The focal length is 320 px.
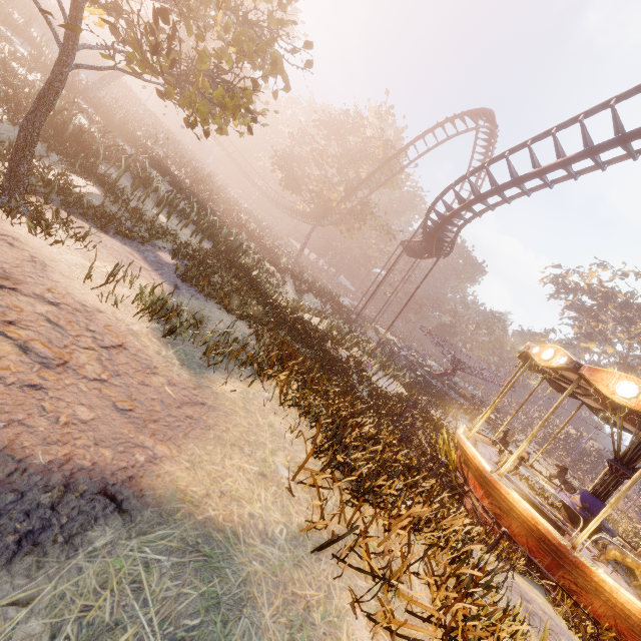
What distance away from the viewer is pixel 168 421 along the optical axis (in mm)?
3092

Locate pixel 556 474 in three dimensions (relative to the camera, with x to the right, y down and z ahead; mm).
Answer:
(9009, 5872, 12242)

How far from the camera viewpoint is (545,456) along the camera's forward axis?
120 ft

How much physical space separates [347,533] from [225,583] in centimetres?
103

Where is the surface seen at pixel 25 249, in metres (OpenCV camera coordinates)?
(-3.98, -0.95, 4.32)

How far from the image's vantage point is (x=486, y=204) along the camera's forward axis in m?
15.9

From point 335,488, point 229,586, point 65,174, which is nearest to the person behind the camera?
point 229,586

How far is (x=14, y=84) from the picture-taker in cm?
1012

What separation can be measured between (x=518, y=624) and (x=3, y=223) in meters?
7.92

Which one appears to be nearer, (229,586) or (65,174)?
(229,586)

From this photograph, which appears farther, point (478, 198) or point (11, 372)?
point (478, 198)

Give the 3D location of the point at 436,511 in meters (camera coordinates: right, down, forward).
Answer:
(1.46, 2.42, 4.06)

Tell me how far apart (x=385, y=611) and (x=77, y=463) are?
2523 millimetres

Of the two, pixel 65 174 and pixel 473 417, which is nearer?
pixel 65 174

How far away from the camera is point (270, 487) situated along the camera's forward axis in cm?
312

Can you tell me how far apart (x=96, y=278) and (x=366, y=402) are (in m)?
10.1

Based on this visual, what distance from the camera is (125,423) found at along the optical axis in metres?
2.75

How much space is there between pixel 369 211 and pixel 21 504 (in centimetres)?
3653

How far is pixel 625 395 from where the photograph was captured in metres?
7.05

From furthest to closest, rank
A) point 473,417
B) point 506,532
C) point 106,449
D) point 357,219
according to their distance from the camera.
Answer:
point 357,219 → point 473,417 → point 506,532 → point 106,449

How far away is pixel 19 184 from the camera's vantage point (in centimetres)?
493

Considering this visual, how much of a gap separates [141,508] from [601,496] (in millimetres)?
12442

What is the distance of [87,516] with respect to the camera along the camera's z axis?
195cm
